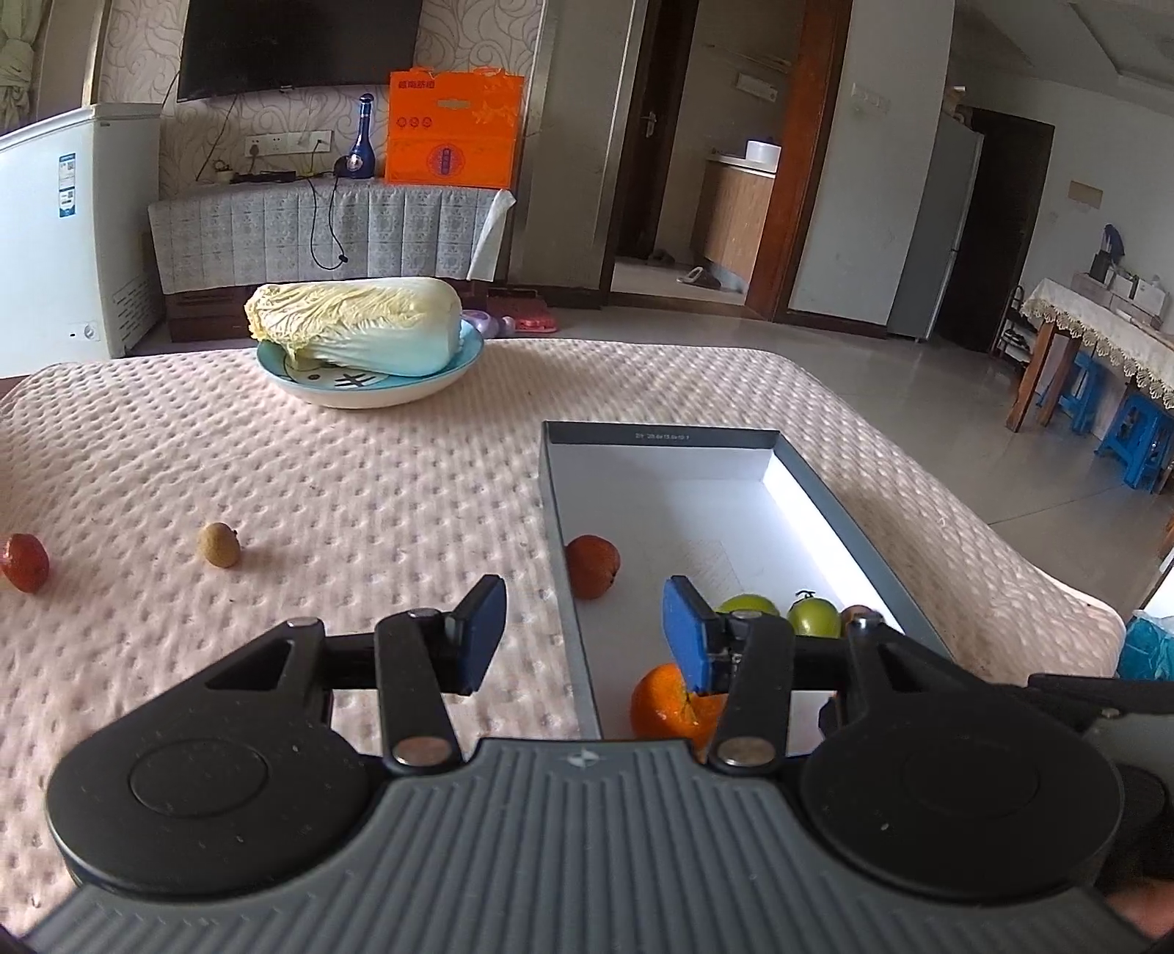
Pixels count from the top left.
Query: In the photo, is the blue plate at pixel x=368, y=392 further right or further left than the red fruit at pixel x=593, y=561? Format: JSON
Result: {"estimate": "left"}
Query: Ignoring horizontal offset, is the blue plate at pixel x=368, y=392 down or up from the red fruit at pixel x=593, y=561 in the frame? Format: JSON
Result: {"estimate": "up"}
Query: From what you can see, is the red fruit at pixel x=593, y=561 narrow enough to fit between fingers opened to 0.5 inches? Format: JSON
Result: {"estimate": false}
